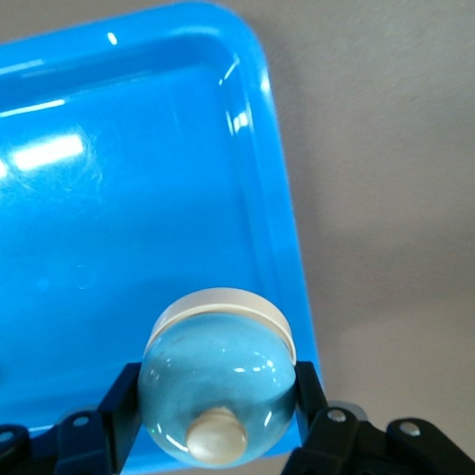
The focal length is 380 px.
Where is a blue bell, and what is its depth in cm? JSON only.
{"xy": [216, 382], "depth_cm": 12.3}
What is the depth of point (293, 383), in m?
0.135
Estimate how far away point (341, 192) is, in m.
0.232
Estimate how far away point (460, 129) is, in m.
0.221
